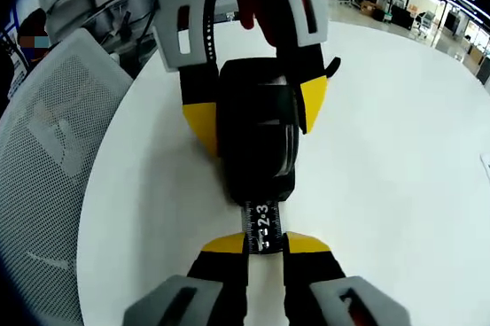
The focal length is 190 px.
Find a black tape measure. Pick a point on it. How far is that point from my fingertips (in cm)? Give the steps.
Where the fingertips would meet: at (273, 231), depth: about 12.5 cm
Black tape measure: at (263, 231), depth: about 11.5 cm
Ahead = object depth - fingertip depth = 11.5 - 12.5 = -1.0 cm
Right of the fingertips: about -0.7 cm
Down from the fingertips: about -0.5 cm
Distance = sqrt(ahead^2 + right^2 + down^2) = sqrt((-1.0)^2 + (-0.7)^2 + (-0.5)^2) = 1.3 cm
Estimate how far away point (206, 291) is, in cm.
4.9
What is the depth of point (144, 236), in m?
0.12
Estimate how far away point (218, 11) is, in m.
0.65
